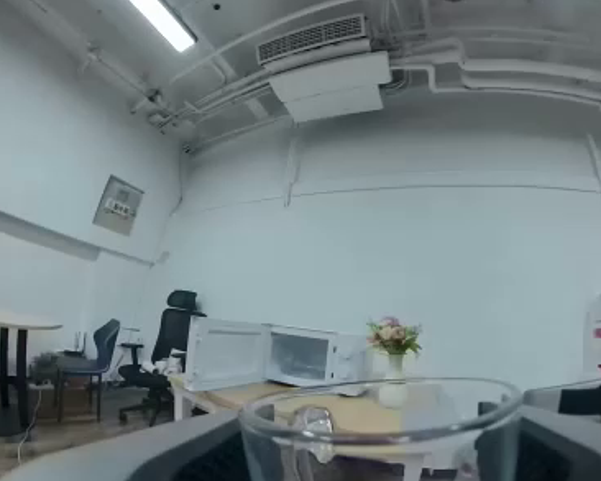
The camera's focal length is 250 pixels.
Does the surface at 414,59 appear closer to the camera than the surface at 570,261 in this picture?

Nope

Does the surface at 381,153 appear closer to the camera than the surface at 475,312 in this picture?

Nope

Does the surface at 557,422 appear closer to the camera than the surface at 465,293 in this picture?

Yep

How long would a straight line from the surface at 475,312 to the surface at 557,422 be? A rough figure will do.

As the crow flies, the surface at 475,312 to the surface at 557,422 is 1.6 m.

Any idea how far the surface at 465,293 is from the surface at 590,210? A rough figure will do.

Straight-line distance, the surface at 465,293 to the surface at 590,210: 1.2 m.

At what distance from the camera does the surface at 590,210 appear? A rough figure will do.

The camera sees the surface at 590,210 at a depth of 1.0 m.

Measure the straight-line distance from the surface at 414,59 to the surface at 381,153. A rough figure will do.

The surface at 414,59 and the surface at 381,153 sit about 0.8 m from each other.

